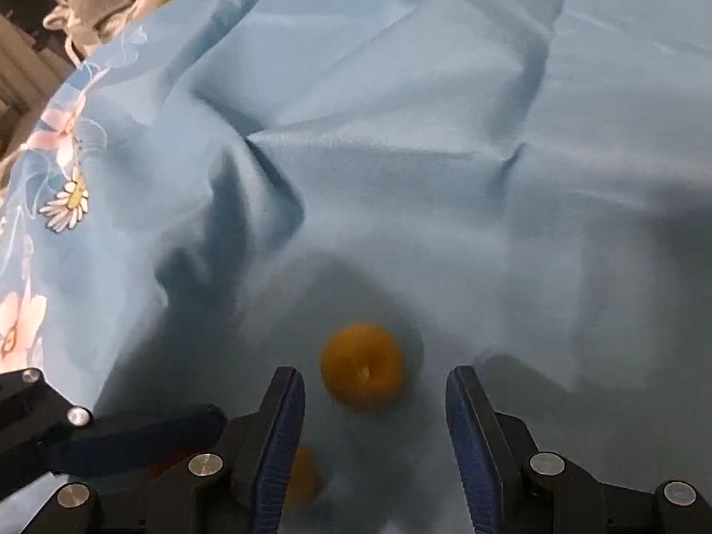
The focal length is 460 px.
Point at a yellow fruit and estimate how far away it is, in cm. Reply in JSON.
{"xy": [362, 365], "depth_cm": 13.0}
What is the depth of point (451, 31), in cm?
17.8
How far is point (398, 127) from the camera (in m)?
0.158
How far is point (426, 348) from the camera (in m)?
0.147
